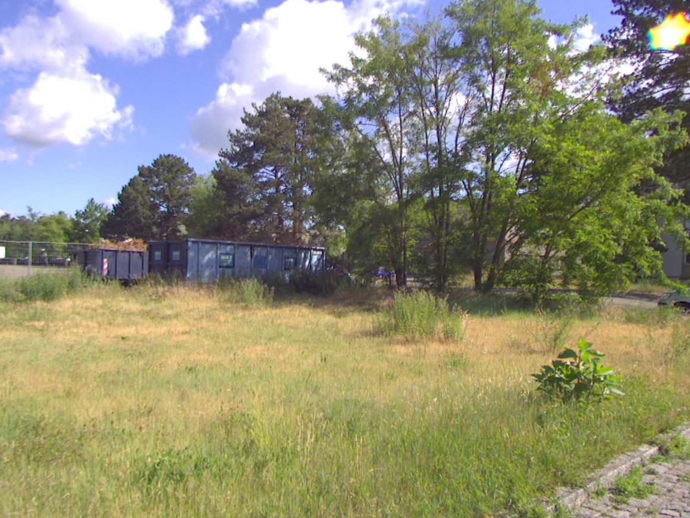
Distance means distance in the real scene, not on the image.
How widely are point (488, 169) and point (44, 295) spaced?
12790mm

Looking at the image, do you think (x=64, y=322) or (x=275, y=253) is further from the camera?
(x=275, y=253)

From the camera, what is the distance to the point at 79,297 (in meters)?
14.3

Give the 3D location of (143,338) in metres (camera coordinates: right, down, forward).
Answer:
(-3.64, 1.38, 10.20)

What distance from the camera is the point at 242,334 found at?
10741 mm

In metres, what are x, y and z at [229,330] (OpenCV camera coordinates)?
(-2.28, 1.36, 11.32)

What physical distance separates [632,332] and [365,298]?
6.59 metres

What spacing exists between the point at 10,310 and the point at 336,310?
25.6 feet

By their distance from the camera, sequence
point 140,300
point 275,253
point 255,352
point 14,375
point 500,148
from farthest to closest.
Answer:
point 275,253 → point 500,148 → point 140,300 → point 255,352 → point 14,375

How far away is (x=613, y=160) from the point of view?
15375mm

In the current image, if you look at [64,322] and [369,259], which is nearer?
[64,322]

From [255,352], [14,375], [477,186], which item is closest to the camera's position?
[14,375]

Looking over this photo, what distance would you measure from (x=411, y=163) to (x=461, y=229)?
13.3 feet

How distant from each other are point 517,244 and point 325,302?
6147 millimetres

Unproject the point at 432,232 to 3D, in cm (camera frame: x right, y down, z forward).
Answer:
(288, -86, 1966)

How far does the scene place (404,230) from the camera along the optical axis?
773 inches

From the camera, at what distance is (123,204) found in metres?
77.4

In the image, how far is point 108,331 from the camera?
35.8 ft

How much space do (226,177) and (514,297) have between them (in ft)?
141

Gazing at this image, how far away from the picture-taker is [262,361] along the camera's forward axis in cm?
835

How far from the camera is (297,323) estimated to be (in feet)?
42.0

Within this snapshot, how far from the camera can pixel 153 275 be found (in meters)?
16.5

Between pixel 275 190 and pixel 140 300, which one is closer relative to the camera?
pixel 140 300
